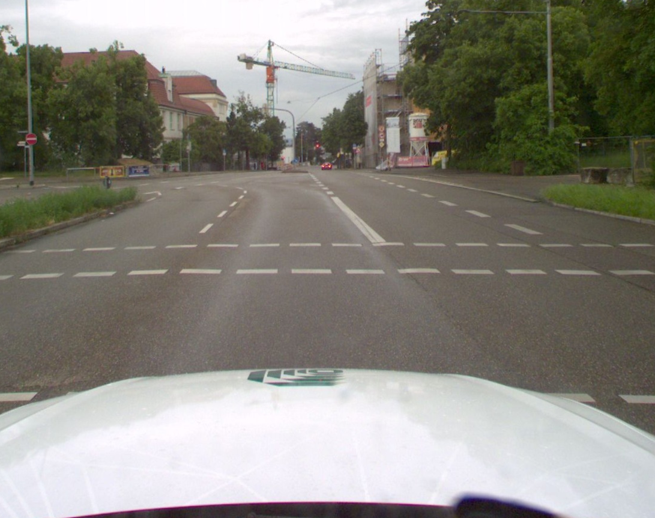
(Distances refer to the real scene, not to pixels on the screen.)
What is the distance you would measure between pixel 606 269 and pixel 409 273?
8.69 ft

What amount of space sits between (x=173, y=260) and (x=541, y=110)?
30.6m

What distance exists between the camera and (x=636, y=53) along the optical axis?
16.5 meters

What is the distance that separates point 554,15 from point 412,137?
34.0 meters

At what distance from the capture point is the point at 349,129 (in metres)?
74.4

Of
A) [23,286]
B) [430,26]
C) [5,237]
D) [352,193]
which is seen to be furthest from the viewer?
[430,26]

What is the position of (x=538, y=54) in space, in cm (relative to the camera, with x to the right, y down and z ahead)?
(1301, -1244, 3526)

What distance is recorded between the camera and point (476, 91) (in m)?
37.9

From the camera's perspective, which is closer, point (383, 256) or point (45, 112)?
point (383, 256)

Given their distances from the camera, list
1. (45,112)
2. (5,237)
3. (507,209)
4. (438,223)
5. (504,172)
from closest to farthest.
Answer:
(5,237), (438,223), (507,209), (504,172), (45,112)

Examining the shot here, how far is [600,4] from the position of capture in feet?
56.2

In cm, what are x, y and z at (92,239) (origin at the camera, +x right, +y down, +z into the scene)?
(-445, -36, 1083)

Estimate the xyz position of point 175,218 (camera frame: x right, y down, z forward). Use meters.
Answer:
(-3.73, -0.98, 14.01)

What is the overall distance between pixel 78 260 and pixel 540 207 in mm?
12543

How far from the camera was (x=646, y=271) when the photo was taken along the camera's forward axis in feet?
25.8

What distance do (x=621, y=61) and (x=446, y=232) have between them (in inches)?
534

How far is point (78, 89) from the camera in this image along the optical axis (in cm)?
4696

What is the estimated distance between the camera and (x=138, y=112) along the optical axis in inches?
2170

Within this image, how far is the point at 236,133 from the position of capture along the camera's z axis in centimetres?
7598

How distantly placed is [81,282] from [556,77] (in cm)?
3509

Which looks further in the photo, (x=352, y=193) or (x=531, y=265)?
(x=352, y=193)

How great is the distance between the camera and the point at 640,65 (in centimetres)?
1767

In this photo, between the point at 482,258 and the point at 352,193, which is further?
the point at 352,193
